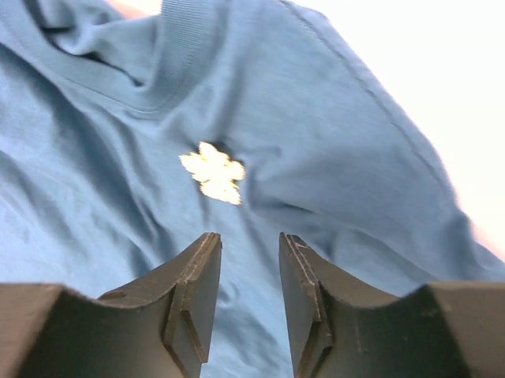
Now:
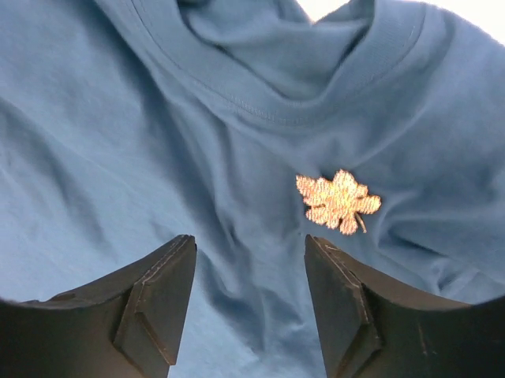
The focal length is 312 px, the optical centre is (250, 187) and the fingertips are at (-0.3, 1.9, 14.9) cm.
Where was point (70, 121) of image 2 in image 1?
[2, 134]
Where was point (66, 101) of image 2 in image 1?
out of view
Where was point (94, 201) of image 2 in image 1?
[53, 202]
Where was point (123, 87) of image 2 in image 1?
[36, 103]
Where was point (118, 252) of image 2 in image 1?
[86, 247]
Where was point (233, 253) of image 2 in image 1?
[151, 234]
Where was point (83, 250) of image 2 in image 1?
[57, 248]
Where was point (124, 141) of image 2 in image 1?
[41, 144]
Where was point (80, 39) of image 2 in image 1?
out of view
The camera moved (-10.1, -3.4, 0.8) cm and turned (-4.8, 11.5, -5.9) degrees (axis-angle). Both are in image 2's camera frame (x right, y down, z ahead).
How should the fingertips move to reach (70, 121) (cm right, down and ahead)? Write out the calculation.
Match in image 1: (2, 134)
Lens distortion: small
Corrected for the turn = (2, 134) rotated by (4.8, -11.5, 5.9) degrees = (-119, 56)
Disparity in x = -119 − 70 = -189 px
Pixels from centre = -119 − 250 = -369 px
Depth = (focal length × move right − pixels from centre × move ahead) / disparity = (312 × (-10.1) − (-369) × 0.8) / (-189) = (-3151.2 − (-295.2)) / (-189) = -2856 / (-189) = 15.1 cm
Right of the camera = (x − centre x) × depth / focal length = (70 − 250) × 15.1 / 312 = -8.7 cm
Down from the camera = (y − centre y) × depth / focal length = (121 − 187) × 15.1 / 312 = -3.2 cm
From the fingertips = (right, down, depth) − fingertips = (-8.7, -3.2, 15.1) − (-0.3, 1.9, 14.9) = (-8.4, -5.1, 0.2) cm
Between the fingers? no
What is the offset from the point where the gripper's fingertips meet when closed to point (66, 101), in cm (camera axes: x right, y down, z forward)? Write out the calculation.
Match in image 1: out of view, so can't triangulate
Estimated depth ≈ 14.6 cm
Right of the camera = (x − centre x) × depth / focal length = (66 − 250) × 14.6 / 312 = -8.6 cm
Down from the camera = (y − centre y) × depth / focal length = (101 − 187) × 14.6 / 312 = -4.0 cm
From the fingertips = (right, down, depth) − fingertips = (-8.6, -4.0, 14.6) − (-0.3, 1.9, 14.9) = (-8.3, -5.9, -0.3) cm
Between the fingers? no
